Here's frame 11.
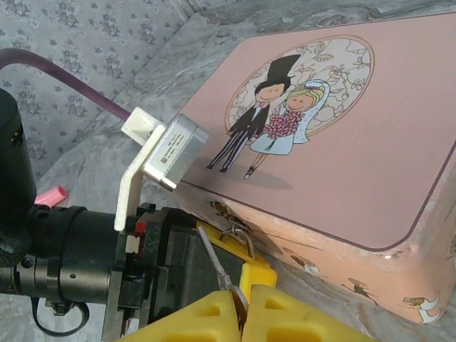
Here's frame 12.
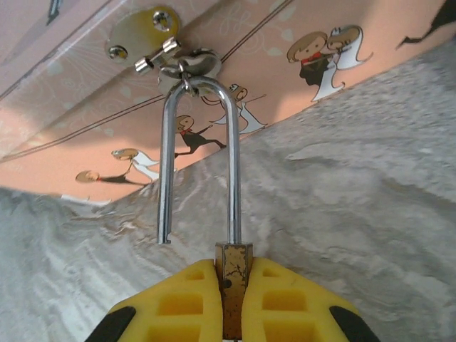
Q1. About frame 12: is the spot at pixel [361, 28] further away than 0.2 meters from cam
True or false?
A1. False.

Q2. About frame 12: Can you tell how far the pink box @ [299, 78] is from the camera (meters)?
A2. 0.108 meters.

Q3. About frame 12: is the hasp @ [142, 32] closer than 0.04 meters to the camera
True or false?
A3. False.

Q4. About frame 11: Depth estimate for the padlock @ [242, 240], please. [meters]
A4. 0.254 meters.

